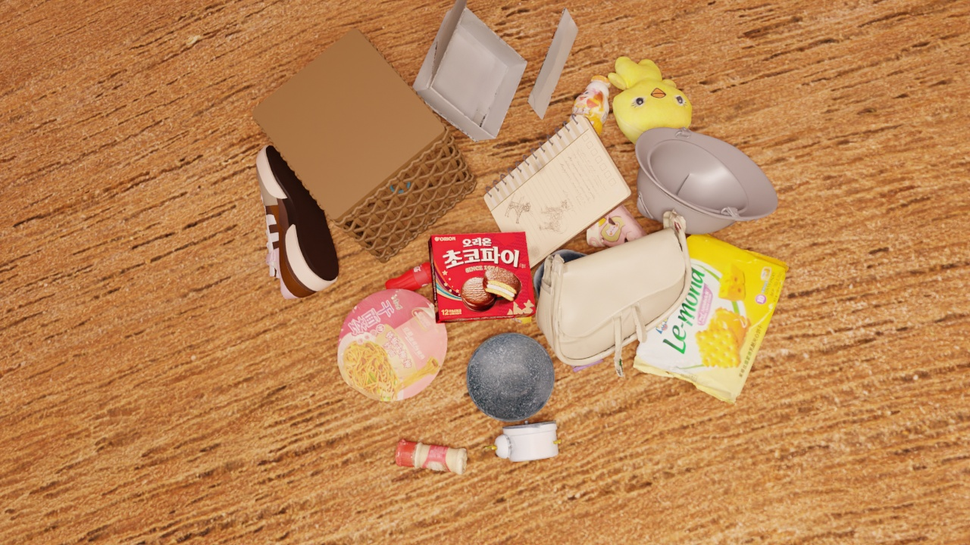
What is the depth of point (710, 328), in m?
1.019
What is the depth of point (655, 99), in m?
1.112
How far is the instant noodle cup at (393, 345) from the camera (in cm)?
112.1
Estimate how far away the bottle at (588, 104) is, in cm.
118.5
